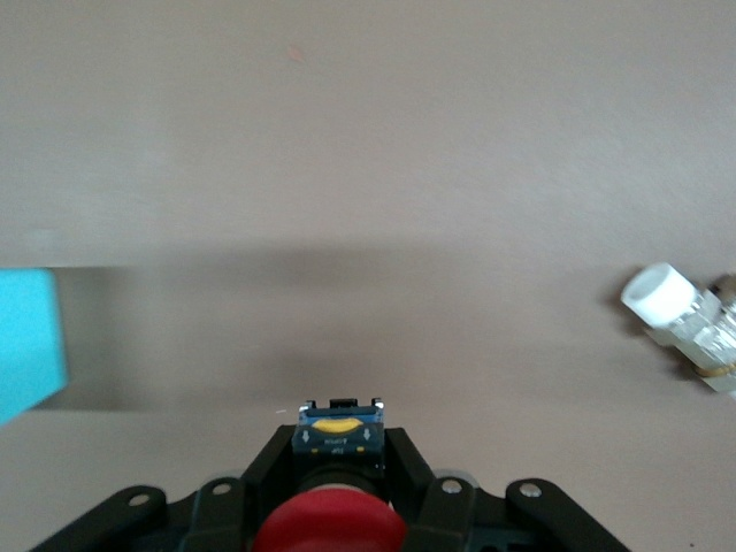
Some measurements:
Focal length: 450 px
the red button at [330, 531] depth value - 0.102 m
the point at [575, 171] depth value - 0.276 m
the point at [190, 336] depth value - 0.321 m
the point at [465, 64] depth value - 0.275 m
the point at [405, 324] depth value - 0.301 m
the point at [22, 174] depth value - 0.319 m
